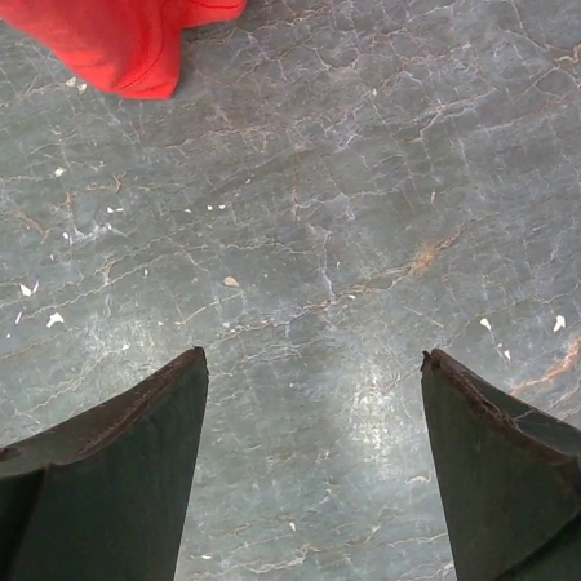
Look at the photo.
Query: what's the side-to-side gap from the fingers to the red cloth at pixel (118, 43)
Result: 9.6 cm left
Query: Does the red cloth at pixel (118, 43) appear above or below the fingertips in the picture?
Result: above
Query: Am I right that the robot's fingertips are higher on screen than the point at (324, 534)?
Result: yes
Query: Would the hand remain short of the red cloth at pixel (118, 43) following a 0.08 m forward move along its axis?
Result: yes
